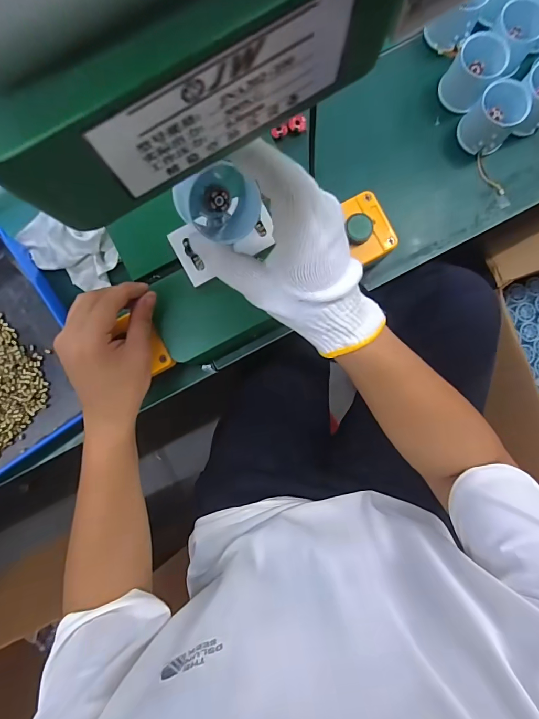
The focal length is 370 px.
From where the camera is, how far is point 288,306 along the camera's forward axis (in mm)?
272

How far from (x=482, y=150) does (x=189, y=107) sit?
47.5 cm

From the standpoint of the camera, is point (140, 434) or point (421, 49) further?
point (140, 434)

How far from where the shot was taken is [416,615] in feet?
0.87

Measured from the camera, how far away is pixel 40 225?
0.44 metres

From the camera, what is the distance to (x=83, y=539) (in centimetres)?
36.8

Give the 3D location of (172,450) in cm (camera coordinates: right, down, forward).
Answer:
(-31.6, 29.5, 119.9)

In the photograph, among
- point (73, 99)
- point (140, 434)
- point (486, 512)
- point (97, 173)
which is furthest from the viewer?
point (140, 434)

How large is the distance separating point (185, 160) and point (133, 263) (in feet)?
0.93

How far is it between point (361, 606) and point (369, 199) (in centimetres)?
36.9

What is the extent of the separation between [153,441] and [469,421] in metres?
1.04

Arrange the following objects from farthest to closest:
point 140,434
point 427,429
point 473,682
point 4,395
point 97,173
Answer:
point 140,434 > point 4,395 > point 427,429 > point 473,682 > point 97,173

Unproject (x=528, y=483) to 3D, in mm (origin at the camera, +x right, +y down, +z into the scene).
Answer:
(238, 114, 337)

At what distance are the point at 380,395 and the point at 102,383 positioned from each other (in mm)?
249

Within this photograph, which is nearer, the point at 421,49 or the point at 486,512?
the point at 486,512

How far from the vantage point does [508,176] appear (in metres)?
0.44

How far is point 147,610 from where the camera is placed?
36.2 centimetres

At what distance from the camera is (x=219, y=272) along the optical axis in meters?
0.27

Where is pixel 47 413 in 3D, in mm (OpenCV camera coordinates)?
(-259, 63, 428)

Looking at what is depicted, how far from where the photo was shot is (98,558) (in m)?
0.37

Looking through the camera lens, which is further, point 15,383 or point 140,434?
point 140,434

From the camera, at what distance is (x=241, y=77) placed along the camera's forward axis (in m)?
0.10

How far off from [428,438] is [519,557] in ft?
0.39
